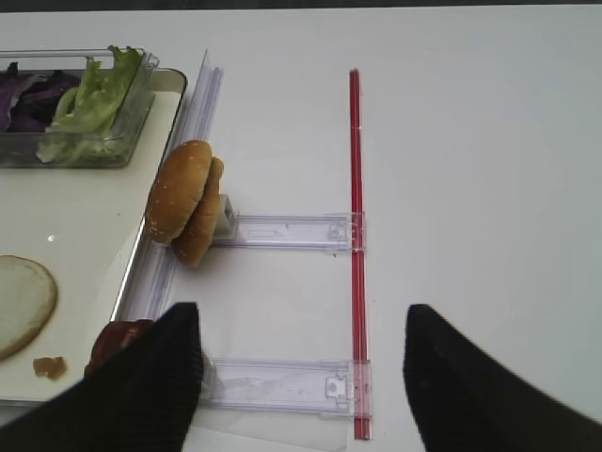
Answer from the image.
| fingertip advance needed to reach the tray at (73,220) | 29 cm |
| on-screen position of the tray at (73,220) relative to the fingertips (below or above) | above |
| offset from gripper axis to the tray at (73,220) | left by 20 cm and down by 9 cm |
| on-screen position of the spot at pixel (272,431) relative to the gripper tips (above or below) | below |
